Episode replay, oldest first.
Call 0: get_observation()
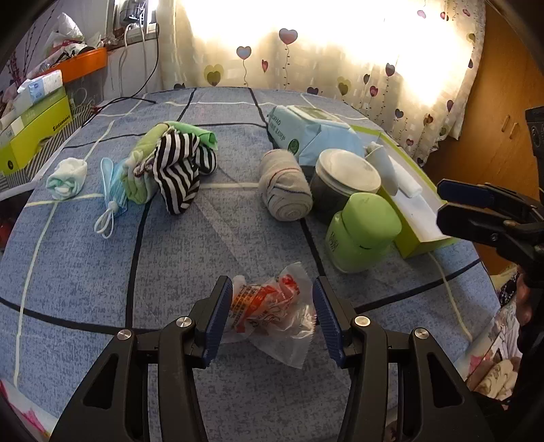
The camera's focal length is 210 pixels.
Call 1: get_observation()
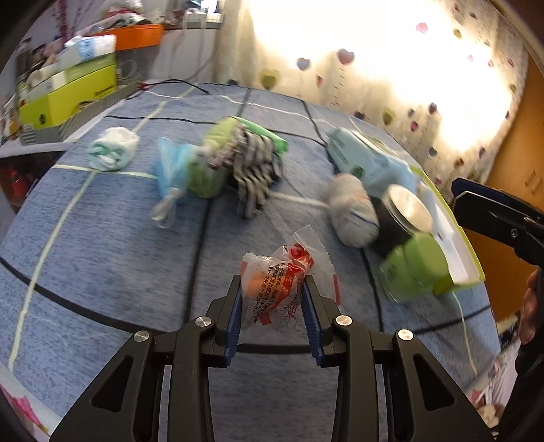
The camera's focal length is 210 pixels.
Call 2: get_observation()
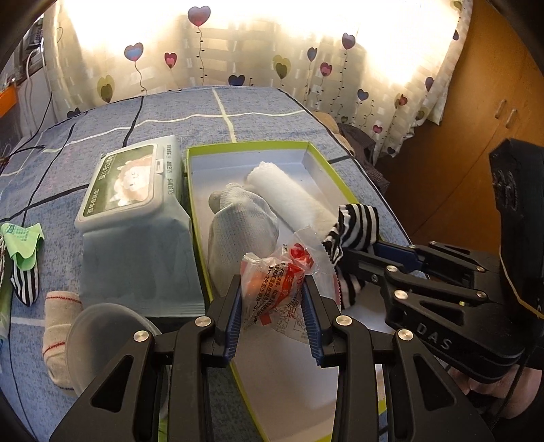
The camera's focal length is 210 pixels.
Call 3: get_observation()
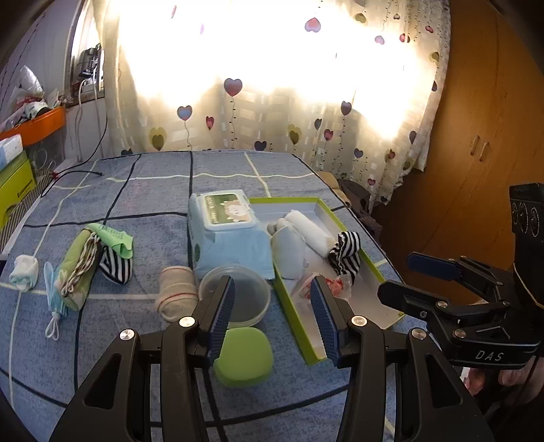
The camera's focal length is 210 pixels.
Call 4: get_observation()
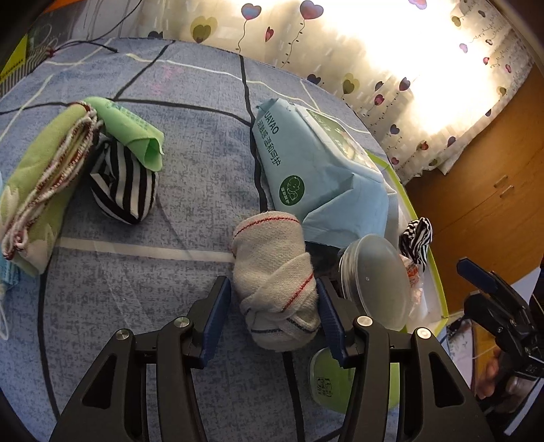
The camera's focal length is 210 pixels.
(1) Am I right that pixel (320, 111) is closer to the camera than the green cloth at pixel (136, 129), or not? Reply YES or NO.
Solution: NO.
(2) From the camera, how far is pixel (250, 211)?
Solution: 6.4 in.
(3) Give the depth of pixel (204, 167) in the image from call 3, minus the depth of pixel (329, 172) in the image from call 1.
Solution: 7.6 in.
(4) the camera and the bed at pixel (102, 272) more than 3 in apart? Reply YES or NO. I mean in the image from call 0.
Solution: YES.
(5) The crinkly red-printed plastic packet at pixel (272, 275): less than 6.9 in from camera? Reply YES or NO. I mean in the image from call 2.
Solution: YES.
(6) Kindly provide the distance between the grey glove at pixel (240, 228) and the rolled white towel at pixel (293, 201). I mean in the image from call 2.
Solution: 3.0 in.
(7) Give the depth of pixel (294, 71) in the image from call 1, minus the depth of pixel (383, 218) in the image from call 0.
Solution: 13.3 in.
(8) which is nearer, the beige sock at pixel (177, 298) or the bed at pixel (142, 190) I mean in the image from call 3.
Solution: The beige sock.
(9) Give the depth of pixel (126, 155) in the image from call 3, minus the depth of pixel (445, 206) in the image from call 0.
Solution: 15.9 in.
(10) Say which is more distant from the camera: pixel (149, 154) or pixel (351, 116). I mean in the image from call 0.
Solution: Pixel (351, 116).
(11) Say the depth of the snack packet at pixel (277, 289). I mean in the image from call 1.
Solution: 3.9 in.
